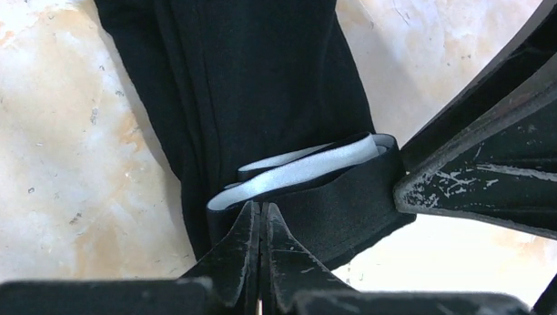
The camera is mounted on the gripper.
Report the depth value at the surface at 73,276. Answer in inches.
5.4

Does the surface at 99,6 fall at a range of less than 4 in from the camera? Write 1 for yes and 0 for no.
0

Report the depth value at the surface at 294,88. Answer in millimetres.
164

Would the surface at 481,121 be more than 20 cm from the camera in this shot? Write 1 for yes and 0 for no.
0

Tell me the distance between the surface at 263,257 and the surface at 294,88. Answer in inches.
3.5

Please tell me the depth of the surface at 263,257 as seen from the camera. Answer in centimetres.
9.3

